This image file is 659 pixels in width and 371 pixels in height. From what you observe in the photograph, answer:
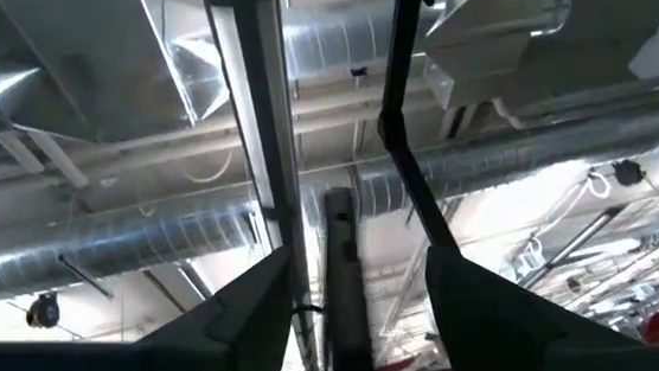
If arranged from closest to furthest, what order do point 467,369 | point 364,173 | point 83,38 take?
point 467,369 < point 83,38 < point 364,173

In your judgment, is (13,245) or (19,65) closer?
(19,65)

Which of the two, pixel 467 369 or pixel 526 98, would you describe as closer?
pixel 467 369

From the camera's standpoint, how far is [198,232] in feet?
8.346

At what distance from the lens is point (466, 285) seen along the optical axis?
0.081m

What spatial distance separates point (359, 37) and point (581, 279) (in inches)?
174.40

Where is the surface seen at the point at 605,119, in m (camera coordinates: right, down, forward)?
(2.069, -0.497, 2.861)

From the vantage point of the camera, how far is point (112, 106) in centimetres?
154.1

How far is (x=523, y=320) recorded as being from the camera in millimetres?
64

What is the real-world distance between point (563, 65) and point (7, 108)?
314.9 cm

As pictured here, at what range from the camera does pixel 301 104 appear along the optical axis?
7.527ft

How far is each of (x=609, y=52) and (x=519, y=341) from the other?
11.255 feet

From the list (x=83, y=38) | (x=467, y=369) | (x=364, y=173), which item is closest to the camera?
(x=467, y=369)

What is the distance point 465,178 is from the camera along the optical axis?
2.849m

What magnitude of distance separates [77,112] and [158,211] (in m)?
1.143

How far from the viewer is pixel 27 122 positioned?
1503 mm

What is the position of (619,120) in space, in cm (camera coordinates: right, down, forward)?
(217.7, -48.9, 286.0)

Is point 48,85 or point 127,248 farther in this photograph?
point 127,248

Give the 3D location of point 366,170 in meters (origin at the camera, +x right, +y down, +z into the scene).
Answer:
(0.244, -0.099, 2.513)

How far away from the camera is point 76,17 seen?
1250 mm

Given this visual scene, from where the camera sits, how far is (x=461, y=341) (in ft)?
0.273

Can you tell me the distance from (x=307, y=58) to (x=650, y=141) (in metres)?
2.850

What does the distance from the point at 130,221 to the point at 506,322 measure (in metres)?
2.832
